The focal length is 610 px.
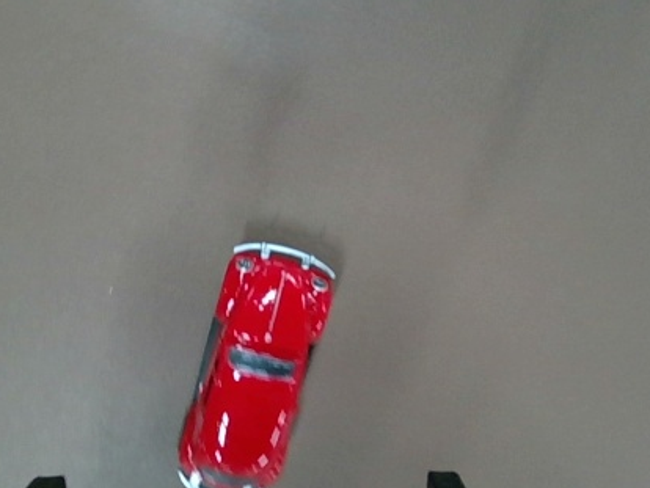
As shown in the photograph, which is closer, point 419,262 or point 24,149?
point 24,149

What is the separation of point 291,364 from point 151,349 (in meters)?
0.06

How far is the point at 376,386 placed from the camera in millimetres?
272

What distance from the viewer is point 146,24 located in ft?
0.76

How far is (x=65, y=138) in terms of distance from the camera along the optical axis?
0.24m

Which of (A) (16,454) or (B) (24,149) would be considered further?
(A) (16,454)

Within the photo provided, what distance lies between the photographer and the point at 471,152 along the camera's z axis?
25.8 cm

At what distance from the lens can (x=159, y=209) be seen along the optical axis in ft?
0.81

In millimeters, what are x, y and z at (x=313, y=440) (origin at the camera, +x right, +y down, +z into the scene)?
(-6, 89, 273)

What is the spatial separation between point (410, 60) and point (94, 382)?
7.42 inches

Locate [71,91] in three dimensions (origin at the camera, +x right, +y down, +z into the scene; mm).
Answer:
(-99, -60, 233)

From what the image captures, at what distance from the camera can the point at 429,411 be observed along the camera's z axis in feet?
0.91

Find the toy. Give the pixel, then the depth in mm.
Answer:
(258, 377), 239 mm

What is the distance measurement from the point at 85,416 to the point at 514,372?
0.19 meters

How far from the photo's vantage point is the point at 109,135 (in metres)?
0.24

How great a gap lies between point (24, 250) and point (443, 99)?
18.2 cm

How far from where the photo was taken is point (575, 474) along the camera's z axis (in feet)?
0.96
